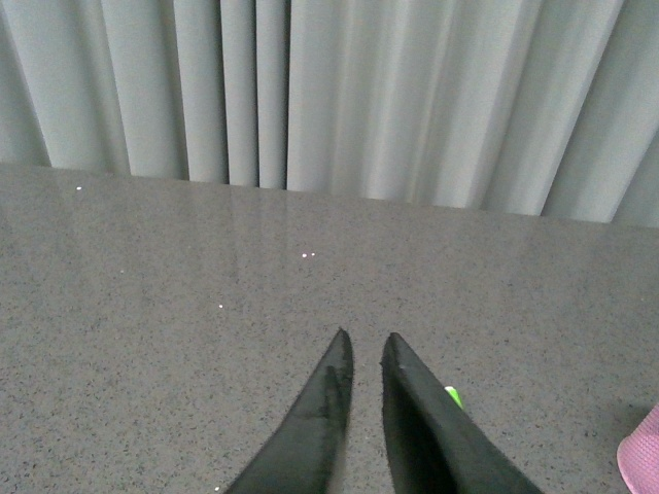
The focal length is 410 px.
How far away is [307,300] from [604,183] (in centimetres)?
53.1

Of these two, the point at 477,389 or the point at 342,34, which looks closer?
the point at 477,389

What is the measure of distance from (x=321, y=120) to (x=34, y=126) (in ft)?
1.661

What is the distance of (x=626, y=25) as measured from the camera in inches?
21.89

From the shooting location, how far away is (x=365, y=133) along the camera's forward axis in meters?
0.651

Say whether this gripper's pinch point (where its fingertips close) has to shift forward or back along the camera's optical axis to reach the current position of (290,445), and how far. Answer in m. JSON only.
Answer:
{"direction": "back", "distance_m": 0.039}

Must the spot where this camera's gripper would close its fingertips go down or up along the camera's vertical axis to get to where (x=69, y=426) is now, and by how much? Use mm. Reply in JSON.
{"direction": "down", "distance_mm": 114}

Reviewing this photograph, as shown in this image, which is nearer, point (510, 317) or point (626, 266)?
point (510, 317)

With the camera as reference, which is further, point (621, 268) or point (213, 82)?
point (213, 82)

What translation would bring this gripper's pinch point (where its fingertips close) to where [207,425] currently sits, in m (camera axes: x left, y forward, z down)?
(0.105, 0.221, 0.115)

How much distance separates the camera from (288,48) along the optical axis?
584 millimetres

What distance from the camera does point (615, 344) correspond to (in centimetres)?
42.8

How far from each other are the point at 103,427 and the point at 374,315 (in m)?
0.265

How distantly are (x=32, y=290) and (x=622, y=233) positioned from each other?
809mm

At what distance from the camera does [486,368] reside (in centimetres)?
38.7

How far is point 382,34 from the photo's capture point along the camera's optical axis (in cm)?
57.4

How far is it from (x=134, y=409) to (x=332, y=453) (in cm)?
32.8

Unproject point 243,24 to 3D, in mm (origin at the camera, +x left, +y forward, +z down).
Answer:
(119, 568, -318)

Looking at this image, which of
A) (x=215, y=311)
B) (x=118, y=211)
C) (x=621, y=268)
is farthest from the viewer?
(x=118, y=211)

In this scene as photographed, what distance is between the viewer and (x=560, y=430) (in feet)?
1.106

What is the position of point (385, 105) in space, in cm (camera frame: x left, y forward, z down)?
(-8.4, 61.2, -22.0)

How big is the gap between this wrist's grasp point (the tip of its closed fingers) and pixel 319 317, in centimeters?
33.6

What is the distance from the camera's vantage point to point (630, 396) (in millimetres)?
372

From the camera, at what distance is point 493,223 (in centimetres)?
63.5

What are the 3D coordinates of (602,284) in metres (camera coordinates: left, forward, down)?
(-0.348, 0.518, 0.040)

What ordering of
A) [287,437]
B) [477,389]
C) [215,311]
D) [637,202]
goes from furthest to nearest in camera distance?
[637,202] → [215,311] → [477,389] → [287,437]

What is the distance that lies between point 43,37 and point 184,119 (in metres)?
0.230
